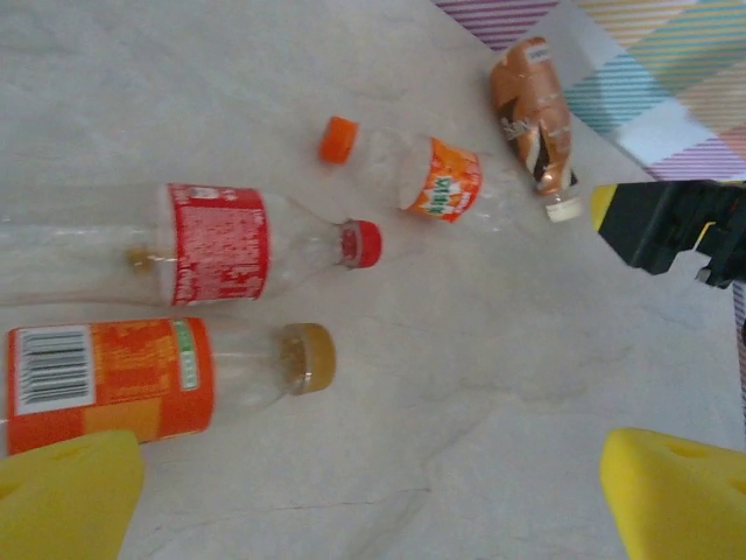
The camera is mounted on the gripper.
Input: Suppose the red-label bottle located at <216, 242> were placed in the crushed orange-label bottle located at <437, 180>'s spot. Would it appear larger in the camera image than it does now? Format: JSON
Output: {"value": "no"}
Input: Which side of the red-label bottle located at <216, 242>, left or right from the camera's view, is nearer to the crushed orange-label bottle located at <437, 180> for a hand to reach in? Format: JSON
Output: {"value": "right"}
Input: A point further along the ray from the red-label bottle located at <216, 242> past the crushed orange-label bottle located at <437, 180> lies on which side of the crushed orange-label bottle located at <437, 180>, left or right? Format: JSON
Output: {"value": "right"}
